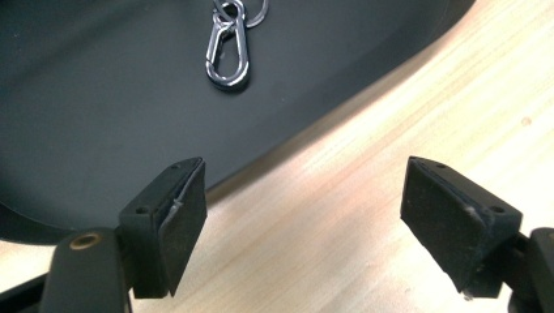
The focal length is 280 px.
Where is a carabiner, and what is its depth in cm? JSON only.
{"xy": [231, 82], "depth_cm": 15.0}
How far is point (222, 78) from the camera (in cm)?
14.9
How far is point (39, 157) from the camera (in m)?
0.139
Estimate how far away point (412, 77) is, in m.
0.165
